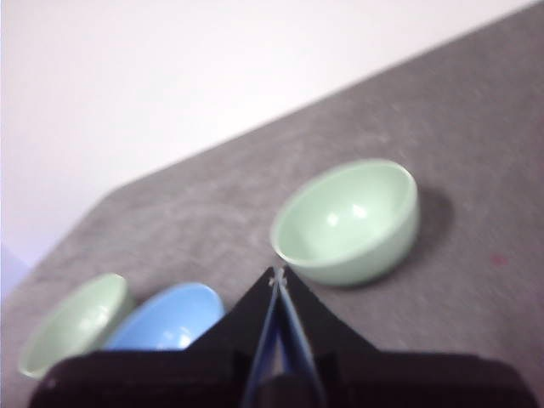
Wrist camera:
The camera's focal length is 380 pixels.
* **the blue ribbed bowl at pixel (167, 318) left or right of hand:** left
* **the blue ribbed bowl at pixel (167, 318) offset above or below gripper aim (wrist camera):** 17.2 cm down
* **the blue ribbed bowl at pixel (167, 318) forward separation from fingertips along the tool axis:** 19.8 cm
